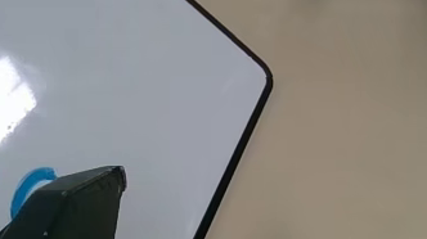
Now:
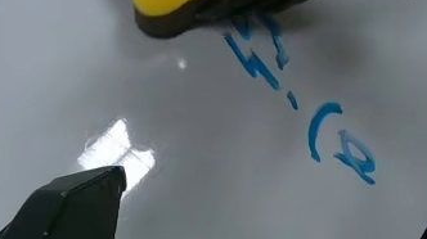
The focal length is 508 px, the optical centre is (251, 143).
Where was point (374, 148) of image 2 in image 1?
hidden
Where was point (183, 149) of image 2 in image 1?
out of view
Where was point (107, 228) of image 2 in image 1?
on the gripper
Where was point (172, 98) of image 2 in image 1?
out of view
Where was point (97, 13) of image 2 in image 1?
out of view
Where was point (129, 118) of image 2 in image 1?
out of view
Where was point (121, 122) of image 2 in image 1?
out of view
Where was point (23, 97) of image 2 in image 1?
out of view
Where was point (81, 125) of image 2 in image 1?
out of view
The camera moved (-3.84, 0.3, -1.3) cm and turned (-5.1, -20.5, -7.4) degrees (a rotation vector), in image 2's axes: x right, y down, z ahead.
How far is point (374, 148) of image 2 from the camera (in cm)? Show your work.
Match in image 1: hidden, so can't triangulate
Depth: about 20.0 cm
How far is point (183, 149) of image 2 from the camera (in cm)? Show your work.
Match in image 1: out of view, so can't triangulate
Depth: about 17.1 cm
